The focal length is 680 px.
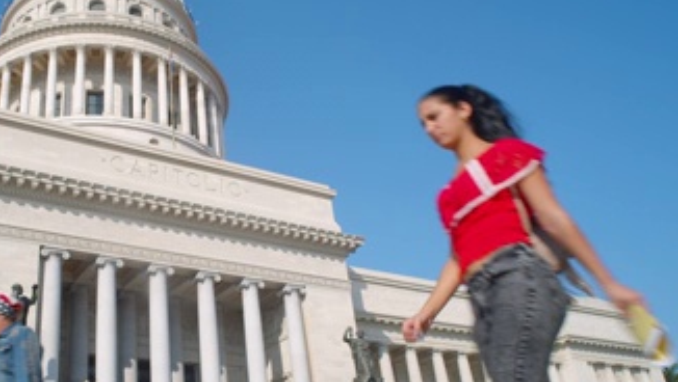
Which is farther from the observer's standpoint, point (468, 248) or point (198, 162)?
point (198, 162)

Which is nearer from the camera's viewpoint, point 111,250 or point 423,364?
point 111,250

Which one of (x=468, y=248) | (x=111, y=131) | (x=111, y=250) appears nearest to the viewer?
(x=468, y=248)

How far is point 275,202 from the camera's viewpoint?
33.6 metres

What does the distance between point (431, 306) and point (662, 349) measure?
975 millimetres

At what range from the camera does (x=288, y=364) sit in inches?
1219

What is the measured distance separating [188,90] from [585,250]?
4630cm

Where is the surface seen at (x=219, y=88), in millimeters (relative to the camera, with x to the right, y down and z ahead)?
(-8911, -7652, 50430)

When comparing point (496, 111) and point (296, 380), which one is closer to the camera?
point (496, 111)

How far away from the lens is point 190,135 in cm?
4377

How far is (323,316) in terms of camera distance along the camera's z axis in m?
31.9

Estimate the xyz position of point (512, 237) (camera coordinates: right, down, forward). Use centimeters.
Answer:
(73, 21, 313)

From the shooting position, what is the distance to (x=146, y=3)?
161 ft

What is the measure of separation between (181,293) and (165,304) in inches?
161

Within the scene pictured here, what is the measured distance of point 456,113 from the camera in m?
3.59

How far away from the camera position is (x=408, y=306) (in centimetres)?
4056

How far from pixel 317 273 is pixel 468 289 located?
2989cm

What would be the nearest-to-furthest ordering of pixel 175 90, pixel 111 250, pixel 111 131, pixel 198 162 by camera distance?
1. pixel 111 250
2. pixel 198 162
3. pixel 111 131
4. pixel 175 90

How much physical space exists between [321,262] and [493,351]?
30384mm

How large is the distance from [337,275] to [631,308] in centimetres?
3079

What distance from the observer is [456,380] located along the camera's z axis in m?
44.3

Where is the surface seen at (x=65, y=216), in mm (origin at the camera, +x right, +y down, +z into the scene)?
(-10809, 994, 25740)

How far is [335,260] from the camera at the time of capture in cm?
3391
